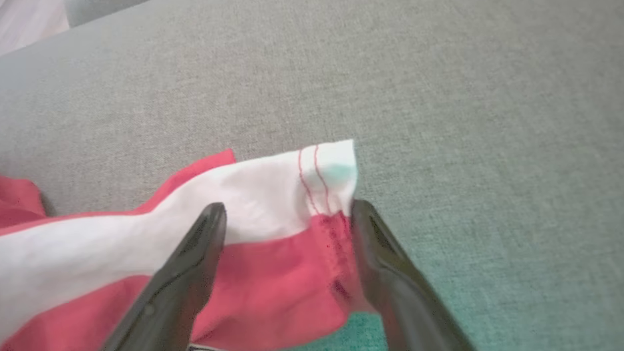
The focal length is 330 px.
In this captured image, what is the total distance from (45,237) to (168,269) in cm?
5.6

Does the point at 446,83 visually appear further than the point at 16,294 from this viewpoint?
Yes

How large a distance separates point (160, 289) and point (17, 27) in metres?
1.792

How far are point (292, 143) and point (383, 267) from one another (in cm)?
9.9

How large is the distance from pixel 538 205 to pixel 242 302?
0.120 metres

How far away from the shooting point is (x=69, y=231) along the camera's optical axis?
0.101 meters

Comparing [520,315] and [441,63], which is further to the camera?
[441,63]

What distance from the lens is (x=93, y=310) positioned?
0.330ft

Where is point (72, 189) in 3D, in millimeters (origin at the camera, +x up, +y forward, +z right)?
(-8, 176, -137)

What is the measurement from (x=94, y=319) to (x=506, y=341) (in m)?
0.139

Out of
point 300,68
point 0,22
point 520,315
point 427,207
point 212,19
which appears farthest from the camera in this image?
point 0,22

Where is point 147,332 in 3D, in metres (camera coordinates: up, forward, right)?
(-0.032, 0.064, -0.034)

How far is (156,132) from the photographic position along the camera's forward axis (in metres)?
0.188

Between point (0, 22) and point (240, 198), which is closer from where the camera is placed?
point (240, 198)

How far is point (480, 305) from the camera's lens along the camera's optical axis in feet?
0.400

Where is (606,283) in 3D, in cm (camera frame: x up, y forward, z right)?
(-3.8, 12.0, 10.4)

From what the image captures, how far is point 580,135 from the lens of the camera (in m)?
0.149

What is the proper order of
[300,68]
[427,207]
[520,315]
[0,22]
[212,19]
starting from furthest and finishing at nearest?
[0,22], [212,19], [300,68], [427,207], [520,315]

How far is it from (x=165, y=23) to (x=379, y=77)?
0.188 meters

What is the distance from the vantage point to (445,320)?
0.220ft

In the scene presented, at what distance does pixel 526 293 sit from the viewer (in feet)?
0.400

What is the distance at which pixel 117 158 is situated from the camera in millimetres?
182

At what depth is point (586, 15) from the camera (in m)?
0.189
